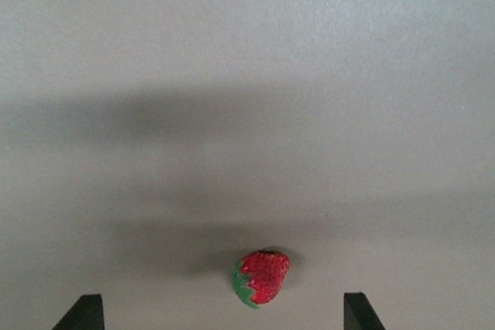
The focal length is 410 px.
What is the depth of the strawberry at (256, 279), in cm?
24.0
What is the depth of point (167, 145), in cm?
24.2
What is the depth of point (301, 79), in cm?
23.2
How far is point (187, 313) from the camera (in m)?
0.267
